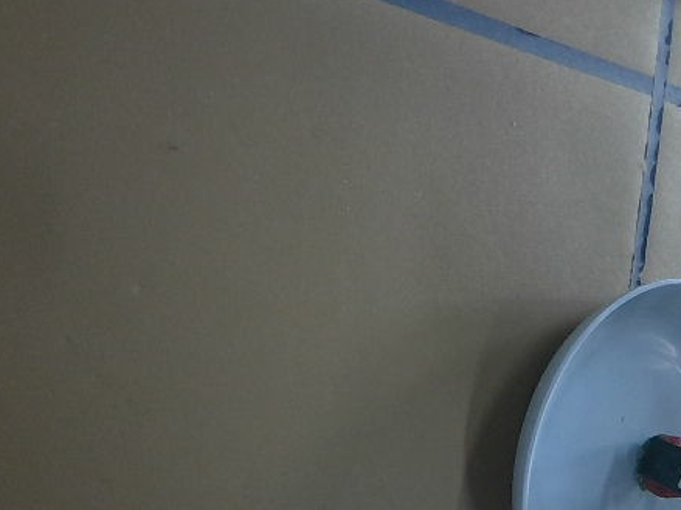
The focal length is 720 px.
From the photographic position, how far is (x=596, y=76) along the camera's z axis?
362 mm

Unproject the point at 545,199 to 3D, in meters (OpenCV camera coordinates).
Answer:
(0.101, -0.028, 0.350)

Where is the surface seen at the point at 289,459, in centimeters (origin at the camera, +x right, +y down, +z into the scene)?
(-2.1, 8.3, 29.2)

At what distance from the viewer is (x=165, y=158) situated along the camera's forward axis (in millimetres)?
266

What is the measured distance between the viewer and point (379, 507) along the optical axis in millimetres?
312

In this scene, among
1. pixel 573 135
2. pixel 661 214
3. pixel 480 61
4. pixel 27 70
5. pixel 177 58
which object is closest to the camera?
pixel 27 70

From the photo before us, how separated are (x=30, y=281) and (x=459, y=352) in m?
0.182

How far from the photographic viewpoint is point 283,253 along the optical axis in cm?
28.8

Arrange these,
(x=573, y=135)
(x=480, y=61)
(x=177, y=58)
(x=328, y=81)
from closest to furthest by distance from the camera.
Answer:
(x=177, y=58) → (x=328, y=81) → (x=480, y=61) → (x=573, y=135)

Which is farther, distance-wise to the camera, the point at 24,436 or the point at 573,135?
the point at 573,135

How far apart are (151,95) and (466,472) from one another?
21.4 centimetres

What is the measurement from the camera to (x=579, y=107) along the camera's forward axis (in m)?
0.358

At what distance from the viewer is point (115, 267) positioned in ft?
0.851

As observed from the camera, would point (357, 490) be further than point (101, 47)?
Yes

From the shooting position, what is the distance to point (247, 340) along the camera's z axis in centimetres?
28.2

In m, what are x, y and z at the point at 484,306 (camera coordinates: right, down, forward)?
(0.068, 0.024, 0.335)

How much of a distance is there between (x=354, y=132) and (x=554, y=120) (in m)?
0.113

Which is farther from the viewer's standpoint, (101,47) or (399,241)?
(399,241)

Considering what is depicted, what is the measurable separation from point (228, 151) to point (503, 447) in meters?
0.191

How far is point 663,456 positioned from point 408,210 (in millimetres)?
192

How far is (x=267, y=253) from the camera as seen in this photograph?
0.285 metres

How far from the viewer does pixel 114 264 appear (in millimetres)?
259
